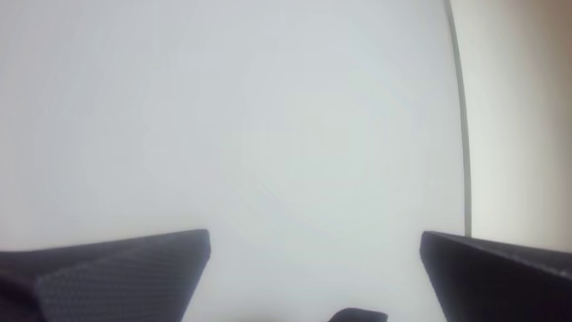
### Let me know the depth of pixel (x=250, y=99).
approximately 26.6 inches

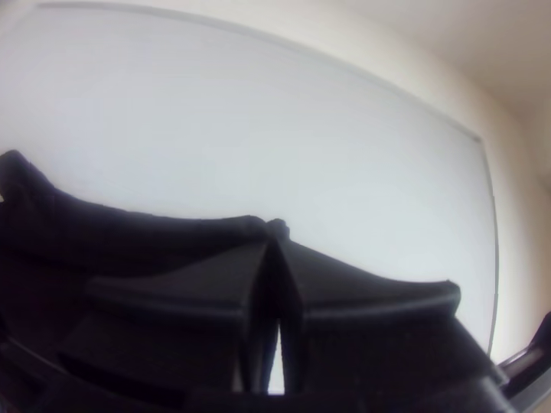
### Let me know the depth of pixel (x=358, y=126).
approximately 21.8 inches

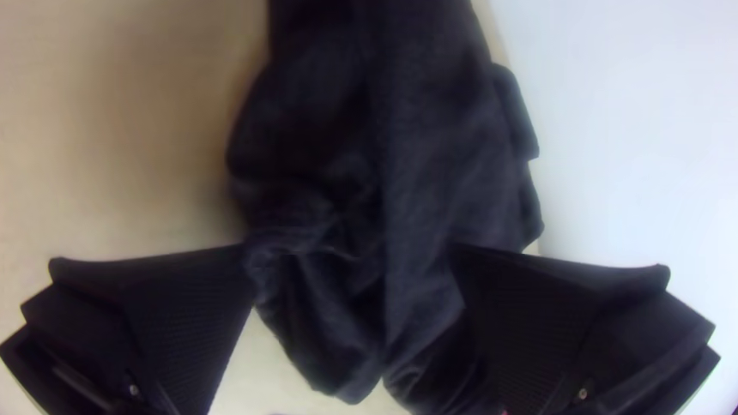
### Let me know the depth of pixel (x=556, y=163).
approximately 16.0 inches

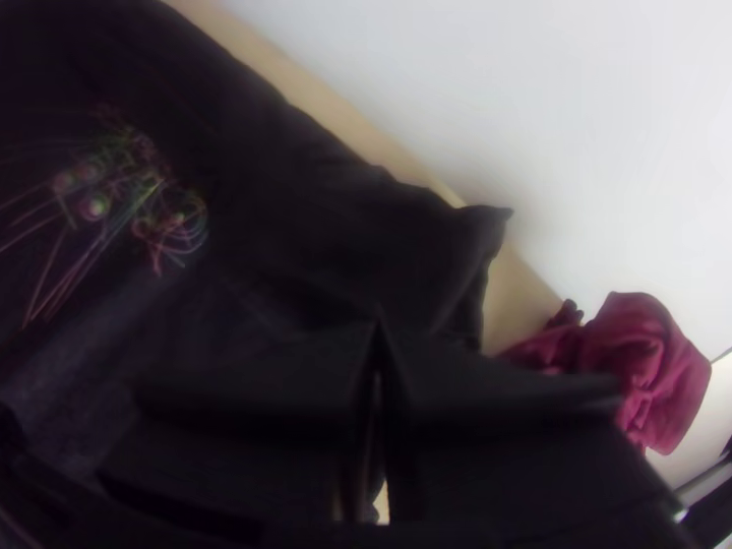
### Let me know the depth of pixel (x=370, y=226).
approximately 9.1 inches

